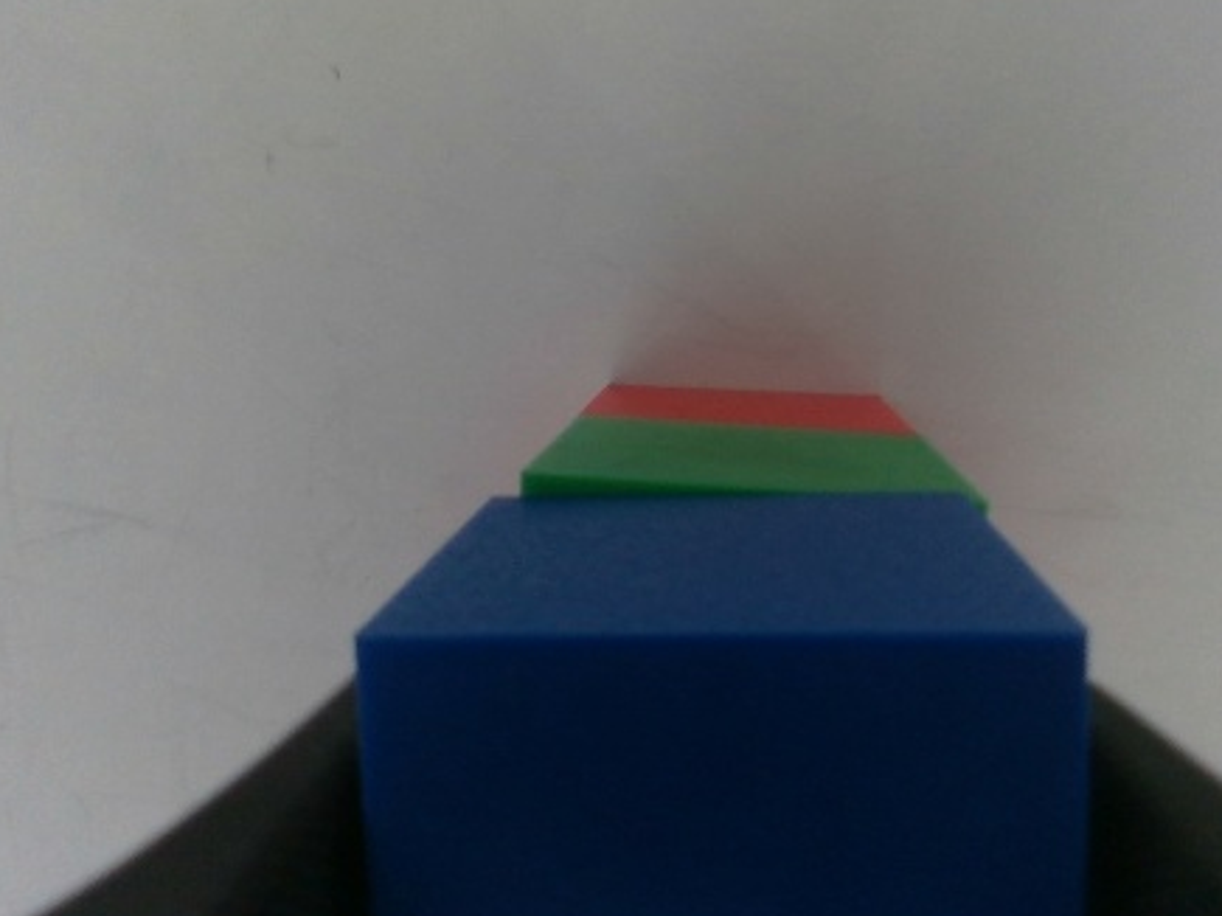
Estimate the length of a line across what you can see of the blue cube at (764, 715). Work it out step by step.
Physical size ~ 5.7 cm
Endpoints: (363, 715), (1085, 715)
Size in pixels = 1085 - 363 = 722 px
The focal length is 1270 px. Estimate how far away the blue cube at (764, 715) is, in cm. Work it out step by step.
Distance from the camera = focal length * physical size / size in pixels = 1270 * 5.7 / 722 = 10.0 cm
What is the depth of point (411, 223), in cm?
23.1
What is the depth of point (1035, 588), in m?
0.11
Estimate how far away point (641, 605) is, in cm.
10.7
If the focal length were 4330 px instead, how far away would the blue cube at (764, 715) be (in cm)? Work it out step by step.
Distance from the camera = focal length * physical size / size in pixels = 4330 * 5.7 / 722 = 34.2 cm
